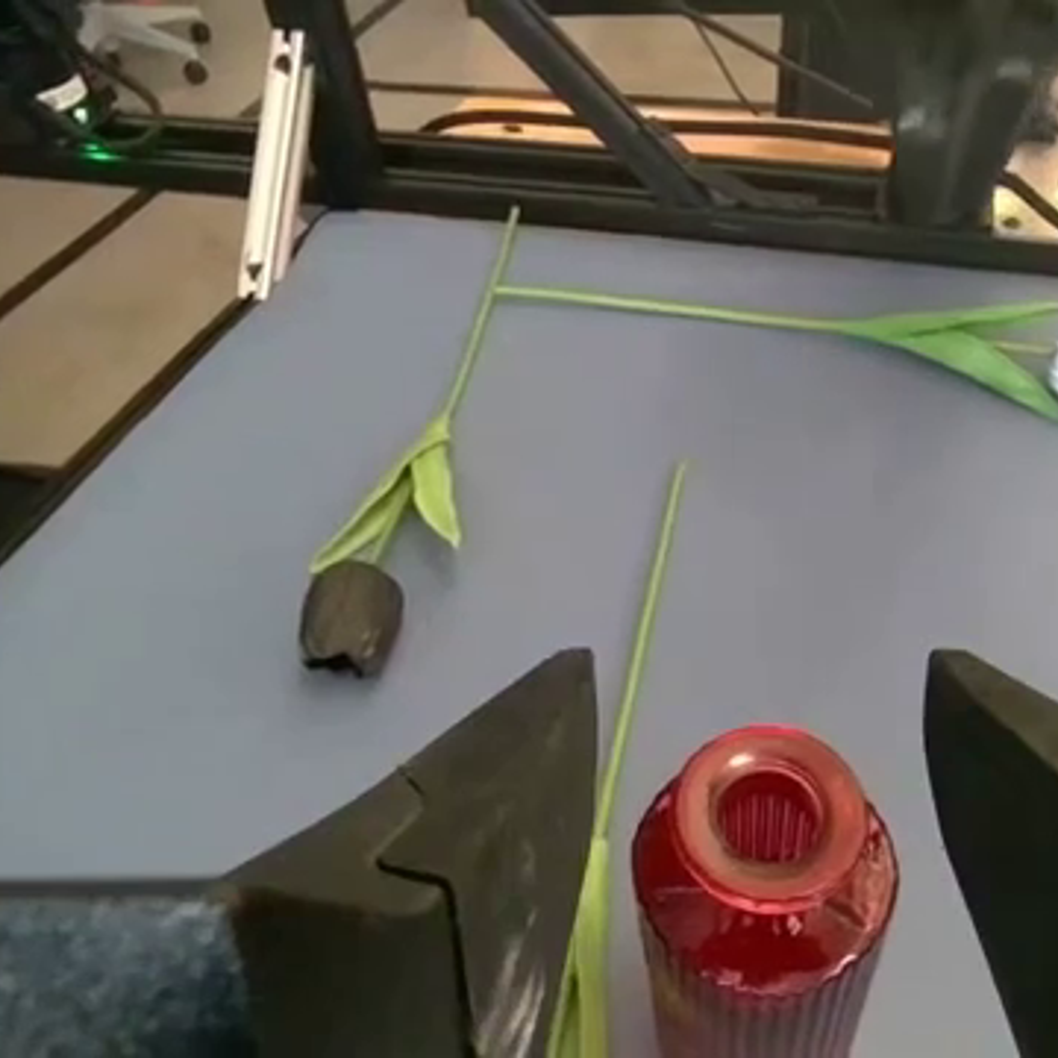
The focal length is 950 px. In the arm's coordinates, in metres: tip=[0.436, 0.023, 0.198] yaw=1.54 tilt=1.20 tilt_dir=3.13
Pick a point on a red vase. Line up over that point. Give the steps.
Red vase: pixel (762, 839)
Going straight down, the gripper lands at: (748, 979)
Gap right in the image ~ 0.004 m
Gap up in the image ~ 0.023 m
Image right, in the arm's axes = (cos(yaw), sin(yaw)) = (cos(1.54), sin(1.54)) = (0.031, 1.000)
Image up, in the arm's axes = (-sin(yaw), cos(yaw)) = (-1.000, 0.031)
Move = gap right * image right + gap up * image up = 0.004 * (0.031, 1.000) + 0.023 * (-1.000, 0.031) = (-0.023, 0.005) m
Target = tip + move = (0.436, 0.023) + (-0.023, 0.005) = (0.413, 0.028) m
Length of the move = sqrt((-0.023)**2 + 0.005**2) = 0.024 m
Lined up to begin with (within 0.02 m)? 0.024 >= 0.02, so no
